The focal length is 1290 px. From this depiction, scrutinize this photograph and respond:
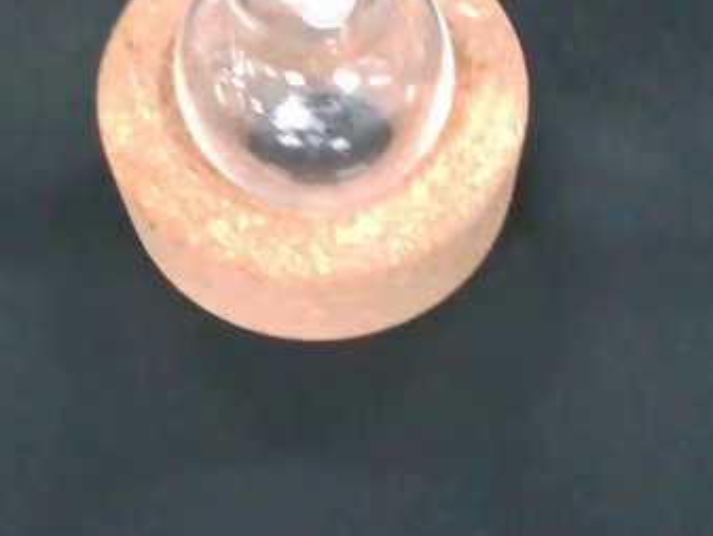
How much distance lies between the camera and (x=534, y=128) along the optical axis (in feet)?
0.865

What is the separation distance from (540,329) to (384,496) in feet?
0.145

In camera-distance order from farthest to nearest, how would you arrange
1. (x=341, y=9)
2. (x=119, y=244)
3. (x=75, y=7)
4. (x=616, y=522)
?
(x=75, y=7), (x=119, y=244), (x=616, y=522), (x=341, y=9)

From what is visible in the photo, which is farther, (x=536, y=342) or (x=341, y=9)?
(x=536, y=342)

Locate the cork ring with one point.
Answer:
[312, 204]

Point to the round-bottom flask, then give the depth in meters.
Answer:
(312,64), 0.212 meters

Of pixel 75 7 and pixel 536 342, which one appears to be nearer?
pixel 536 342

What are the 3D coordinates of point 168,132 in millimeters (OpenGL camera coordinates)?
(-33, 24, -229)

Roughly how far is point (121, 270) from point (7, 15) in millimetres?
64

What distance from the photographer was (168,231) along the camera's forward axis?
22.4 centimetres

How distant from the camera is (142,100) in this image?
9.12 inches

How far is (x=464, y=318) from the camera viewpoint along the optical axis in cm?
24.6

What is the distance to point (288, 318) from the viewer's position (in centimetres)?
23.5

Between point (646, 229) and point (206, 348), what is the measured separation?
0.293ft

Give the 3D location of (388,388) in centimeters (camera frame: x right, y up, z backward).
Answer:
(0.6, -2.3, -24.1)

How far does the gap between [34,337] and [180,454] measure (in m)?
0.036

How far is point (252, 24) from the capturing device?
0.208 m

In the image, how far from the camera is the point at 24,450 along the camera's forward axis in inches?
9.30

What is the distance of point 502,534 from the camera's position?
0.230 m
